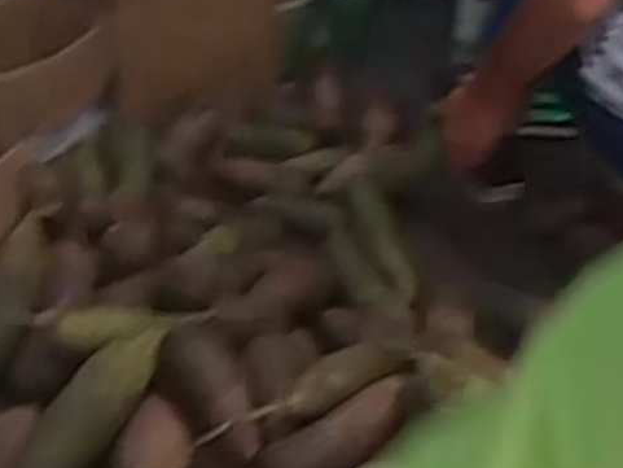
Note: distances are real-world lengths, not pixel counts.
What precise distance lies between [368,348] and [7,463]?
1.148 feet

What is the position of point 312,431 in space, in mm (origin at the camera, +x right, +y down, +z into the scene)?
(1, 182, 868)

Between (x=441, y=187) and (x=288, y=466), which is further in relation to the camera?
(x=441, y=187)

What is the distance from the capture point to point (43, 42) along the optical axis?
1.47 meters

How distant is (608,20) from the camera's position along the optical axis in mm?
1078

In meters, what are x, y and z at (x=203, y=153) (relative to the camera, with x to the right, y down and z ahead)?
(-0.163, -0.122, 1.419)

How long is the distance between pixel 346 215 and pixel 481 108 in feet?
0.89

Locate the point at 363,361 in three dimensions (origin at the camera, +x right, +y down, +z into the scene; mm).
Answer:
(50, 122, 904)

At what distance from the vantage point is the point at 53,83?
1340 mm

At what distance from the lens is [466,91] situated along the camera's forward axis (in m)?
1.20

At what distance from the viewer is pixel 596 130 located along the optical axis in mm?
1074

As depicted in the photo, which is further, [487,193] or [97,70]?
[97,70]

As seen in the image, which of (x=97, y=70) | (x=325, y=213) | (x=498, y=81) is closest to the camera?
(x=498, y=81)

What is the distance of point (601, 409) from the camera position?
0.469 ft

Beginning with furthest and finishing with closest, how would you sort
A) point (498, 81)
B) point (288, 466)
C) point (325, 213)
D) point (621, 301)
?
point (325, 213) → point (498, 81) → point (288, 466) → point (621, 301)

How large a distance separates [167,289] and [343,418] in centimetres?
25.7

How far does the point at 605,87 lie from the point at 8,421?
71.7cm

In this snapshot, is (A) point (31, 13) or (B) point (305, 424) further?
(A) point (31, 13)

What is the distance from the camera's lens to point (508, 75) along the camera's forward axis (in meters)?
1.15

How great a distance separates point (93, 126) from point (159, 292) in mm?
416

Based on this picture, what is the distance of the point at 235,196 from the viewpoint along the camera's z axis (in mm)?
1482

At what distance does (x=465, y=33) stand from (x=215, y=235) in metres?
0.67

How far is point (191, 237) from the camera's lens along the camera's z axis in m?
1.22
